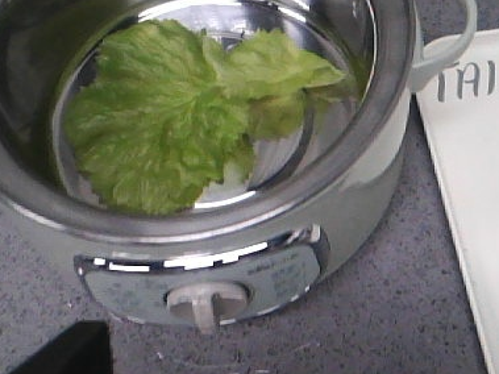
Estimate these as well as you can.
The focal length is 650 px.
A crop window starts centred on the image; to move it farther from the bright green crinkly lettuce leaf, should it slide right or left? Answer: right
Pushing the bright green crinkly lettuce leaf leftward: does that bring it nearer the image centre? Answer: no
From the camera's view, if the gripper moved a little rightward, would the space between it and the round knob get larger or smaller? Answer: larger
